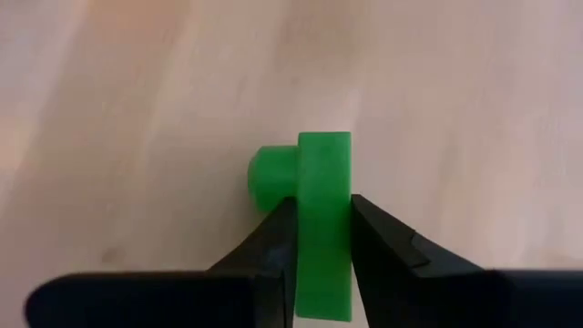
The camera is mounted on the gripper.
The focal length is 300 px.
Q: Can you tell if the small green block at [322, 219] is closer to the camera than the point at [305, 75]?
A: Yes
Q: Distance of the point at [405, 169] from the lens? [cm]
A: It's about 14 cm away.
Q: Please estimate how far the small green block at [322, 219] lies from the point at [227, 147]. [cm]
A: About 6 cm, straight-line.
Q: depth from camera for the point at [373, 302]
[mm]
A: Maybe 78 mm.
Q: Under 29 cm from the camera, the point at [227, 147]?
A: Yes
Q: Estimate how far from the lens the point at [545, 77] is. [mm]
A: About 151 mm from the camera.
